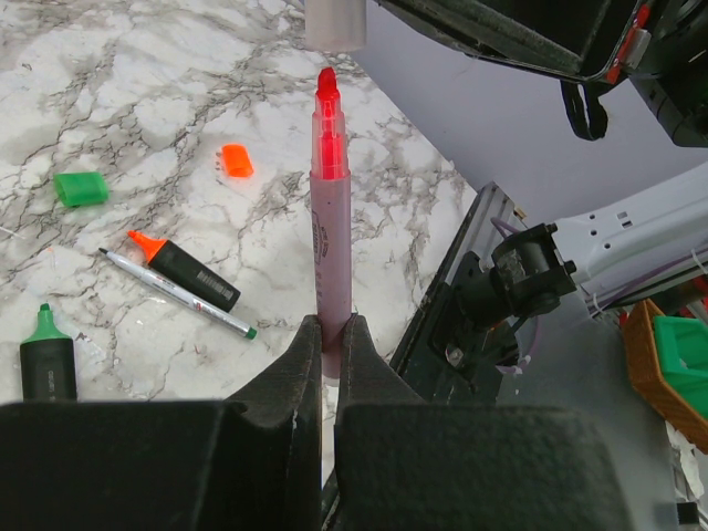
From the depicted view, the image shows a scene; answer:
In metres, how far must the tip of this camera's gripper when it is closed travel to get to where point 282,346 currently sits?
0.25

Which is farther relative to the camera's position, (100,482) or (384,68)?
(384,68)

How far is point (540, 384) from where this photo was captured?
58.8 centimetres

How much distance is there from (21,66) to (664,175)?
81.6cm

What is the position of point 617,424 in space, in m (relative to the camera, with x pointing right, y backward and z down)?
(0.402, -0.662, 0.237)

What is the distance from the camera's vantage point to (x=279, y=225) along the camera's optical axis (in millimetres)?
448

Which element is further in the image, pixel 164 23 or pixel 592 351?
pixel 592 351

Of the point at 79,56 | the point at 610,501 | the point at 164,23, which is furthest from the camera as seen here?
the point at 164,23

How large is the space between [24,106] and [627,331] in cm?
92.5

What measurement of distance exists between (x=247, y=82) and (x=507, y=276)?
1.254ft

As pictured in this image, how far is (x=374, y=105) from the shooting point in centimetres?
68.1

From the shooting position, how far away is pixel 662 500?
2.086ft

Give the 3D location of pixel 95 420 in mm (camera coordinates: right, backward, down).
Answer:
(-20, -34, 12)

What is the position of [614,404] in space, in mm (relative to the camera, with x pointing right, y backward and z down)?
(409, -683, 212)

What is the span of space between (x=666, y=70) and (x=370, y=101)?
516 mm

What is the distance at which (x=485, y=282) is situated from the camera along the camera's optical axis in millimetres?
520

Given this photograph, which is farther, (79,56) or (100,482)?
(79,56)

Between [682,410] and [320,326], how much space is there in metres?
0.80

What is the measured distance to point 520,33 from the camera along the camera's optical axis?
0.11 meters

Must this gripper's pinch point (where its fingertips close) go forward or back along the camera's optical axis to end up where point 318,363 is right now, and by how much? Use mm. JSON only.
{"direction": "back", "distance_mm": 45}

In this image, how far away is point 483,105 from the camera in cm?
71.1

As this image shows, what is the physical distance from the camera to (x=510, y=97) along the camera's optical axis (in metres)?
0.69

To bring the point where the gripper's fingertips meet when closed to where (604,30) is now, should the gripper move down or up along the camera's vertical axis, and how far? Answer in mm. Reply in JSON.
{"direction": "up", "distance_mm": 84}

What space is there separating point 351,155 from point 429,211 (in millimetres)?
141

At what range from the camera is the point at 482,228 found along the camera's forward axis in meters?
0.70

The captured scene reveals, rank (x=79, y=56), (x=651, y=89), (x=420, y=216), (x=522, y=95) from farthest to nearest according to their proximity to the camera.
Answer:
(x=522, y=95) > (x=420, y=216) > (x=79, y=56) > (x=651, y=89)

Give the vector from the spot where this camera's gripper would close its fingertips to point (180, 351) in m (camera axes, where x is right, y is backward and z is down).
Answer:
(-0.128, -0.181, 0.042)
